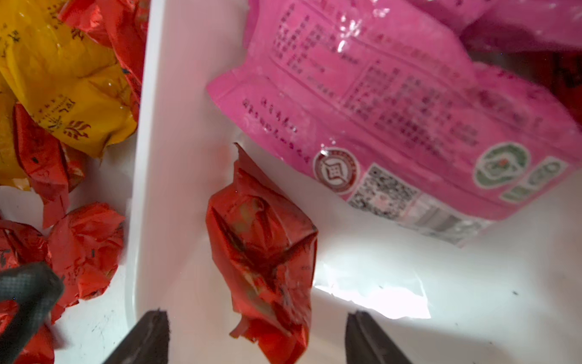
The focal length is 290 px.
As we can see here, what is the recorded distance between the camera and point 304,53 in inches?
3.65

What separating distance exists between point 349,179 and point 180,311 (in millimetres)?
100

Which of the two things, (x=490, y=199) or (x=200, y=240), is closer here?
(x=490, y=199)

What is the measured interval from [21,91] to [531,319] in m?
0.255

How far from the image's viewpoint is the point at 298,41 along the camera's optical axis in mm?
93

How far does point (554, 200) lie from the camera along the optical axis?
0.127 m

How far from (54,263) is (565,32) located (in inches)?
10.15

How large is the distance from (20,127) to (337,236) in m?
0.203

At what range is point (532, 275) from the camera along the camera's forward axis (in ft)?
0.435

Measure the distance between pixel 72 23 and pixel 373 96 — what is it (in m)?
0.142

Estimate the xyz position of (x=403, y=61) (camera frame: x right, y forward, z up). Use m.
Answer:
(0.032, 0.084, 0.032)

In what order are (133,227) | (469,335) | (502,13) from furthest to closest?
(469,335), (133,227), (502,13)

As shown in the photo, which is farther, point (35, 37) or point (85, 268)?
point (85, 268)

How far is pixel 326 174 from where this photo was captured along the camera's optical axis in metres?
0.103

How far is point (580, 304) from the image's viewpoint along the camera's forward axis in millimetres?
130

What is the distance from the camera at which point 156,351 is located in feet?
0.280

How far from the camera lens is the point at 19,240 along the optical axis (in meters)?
0.195

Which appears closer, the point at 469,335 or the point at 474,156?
the point at 474,156

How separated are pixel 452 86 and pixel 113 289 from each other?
23.3cm

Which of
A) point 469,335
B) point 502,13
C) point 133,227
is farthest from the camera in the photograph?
point 469,335

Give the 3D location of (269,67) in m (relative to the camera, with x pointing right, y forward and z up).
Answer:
(-0.008, 0.101, 0.039)

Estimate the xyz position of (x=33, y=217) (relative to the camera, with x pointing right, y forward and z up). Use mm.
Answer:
(-211, 218, -28)

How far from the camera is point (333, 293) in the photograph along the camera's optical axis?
0.157 meters
